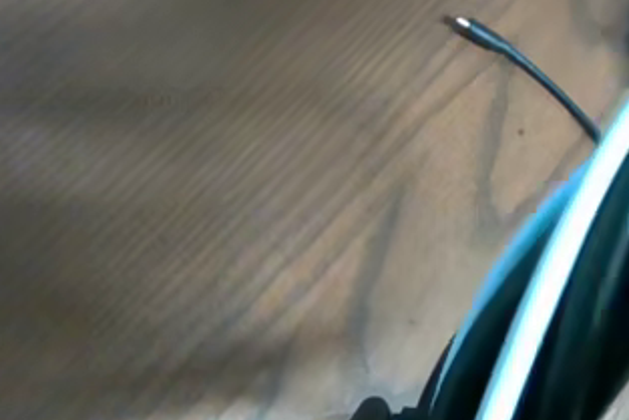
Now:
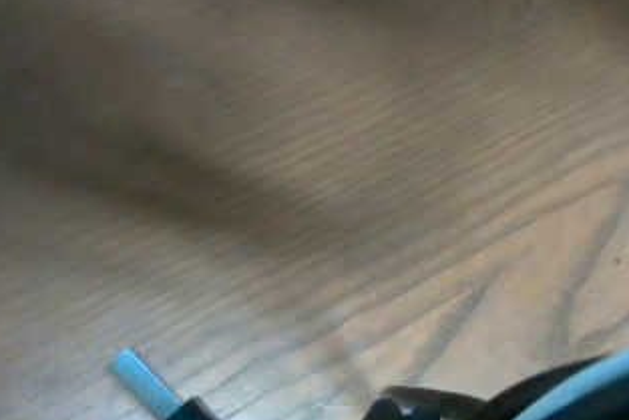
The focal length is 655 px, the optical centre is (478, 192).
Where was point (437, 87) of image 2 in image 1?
[279, 46]
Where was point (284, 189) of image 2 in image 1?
[168, 188]
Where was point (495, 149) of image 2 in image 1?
[358, 79]
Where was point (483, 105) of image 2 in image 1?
[330, 45]
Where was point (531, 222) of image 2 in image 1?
[420, 129]
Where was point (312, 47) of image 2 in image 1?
[144, 56]
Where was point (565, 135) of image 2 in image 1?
[423, 41]
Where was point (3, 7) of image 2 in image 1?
out of view
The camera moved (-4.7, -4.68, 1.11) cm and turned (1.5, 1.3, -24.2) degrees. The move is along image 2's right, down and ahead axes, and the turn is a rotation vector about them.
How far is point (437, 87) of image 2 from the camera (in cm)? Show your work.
Match in image 1: (279, 46)
Lens distortion: small
With the camera's turn undone = (279, 46) rotated by (-1.5, -1.3, 24.2) degrees = (338, -9)
Disparity in x = 338 - 437 = -99 px
Pixels from centre = 338 - 478 = -140 px
Depth = (focal length × move right - pixels from centre × move ahead) / disparity = (655 × (-4.7) - (-140) × 1.11) / (-99) = (-3078.5 - (-155.4)) / (-99) = -2923.1 / (-99) = 29.5 cm
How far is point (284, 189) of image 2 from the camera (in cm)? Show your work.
Match in image 1: (168, 188)
Lens distortion: small
With the camera's turn undone = (168, 188) rotated by (-1.5, -1.3, 24.2) degrees = (176, 74)
Disparity in y = 74 - 189 = -115 px
Pixels from centre = 74 - 192 = -118 px
Depth = (focal length × move down - pixels from centre × move ahead) / disparity = (655 × (-4.68) - (-118) × 1.11) / (-115) = (-3065.4 - (-130.98)) / (-115) = -2934.42 / (-115) = 25.5 cm
